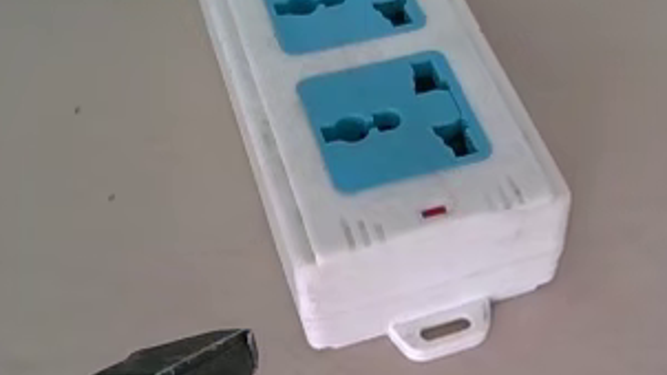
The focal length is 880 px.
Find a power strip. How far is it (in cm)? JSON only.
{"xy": [414, 193], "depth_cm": 17.6}
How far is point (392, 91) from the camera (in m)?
0.190
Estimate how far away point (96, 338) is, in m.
0.188
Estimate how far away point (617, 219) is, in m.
0.212
